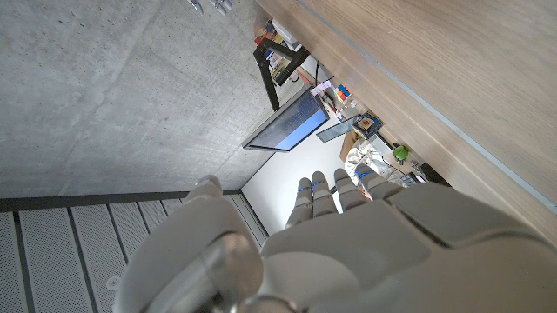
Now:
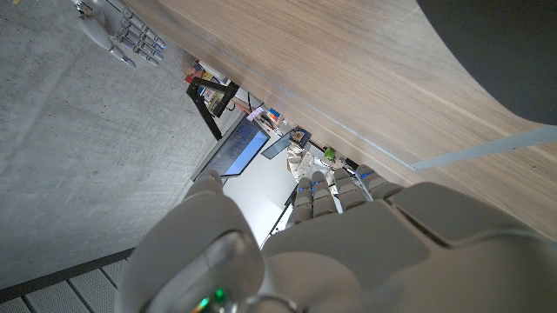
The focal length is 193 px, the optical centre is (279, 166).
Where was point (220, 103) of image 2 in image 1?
[284, 72]
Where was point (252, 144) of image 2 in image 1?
[309, 122]
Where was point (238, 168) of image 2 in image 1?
[289, 144]
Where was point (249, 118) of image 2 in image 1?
[313, 92]
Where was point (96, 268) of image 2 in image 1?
[157, 199]
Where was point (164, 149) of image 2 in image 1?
[224, 110]
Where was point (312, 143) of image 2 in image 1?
[379, 136]
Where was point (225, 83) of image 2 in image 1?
[295, 48]
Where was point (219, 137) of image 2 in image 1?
[277, 108]
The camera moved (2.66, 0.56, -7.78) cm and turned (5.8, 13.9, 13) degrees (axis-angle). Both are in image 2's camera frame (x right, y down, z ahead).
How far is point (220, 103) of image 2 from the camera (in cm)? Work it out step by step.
Match in image 1: (284, 72)
Lens distortion: small, but non-square pixels can throw off triangulation
Depth by eye ≈ 91.8 cm
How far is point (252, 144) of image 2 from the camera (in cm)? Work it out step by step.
Match in image 1: (309, 122)
Lens distortion: small
With the camera's turn undone = (309, 122) rotated by (-5.8, -13.9, -13) degrees = (254, 142)
Disparity in x = 254 - 252 = 2 px, too small to triangulate
Depth by eye ≈ 122.4 cm
